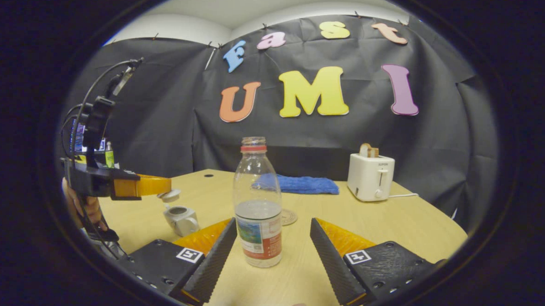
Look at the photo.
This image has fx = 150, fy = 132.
What's the distance from my viewpoint to the wooden table at (x=395, y=221), in centimeters? Answer: Around 24.7 centimetres
Range to pixel (x=270, y=267), in centimeters? Answer: Around 16.9 centimetres
In terms of distance from the camera, does pixel (x=241, y=75) exceed the round coaster at (x=288, y=217)? Answer: Yes
which one closer to camera, pixel (x=397, y=151) or pixel (x=168, y=83)? Answer: Pixel (x=397, y=151)
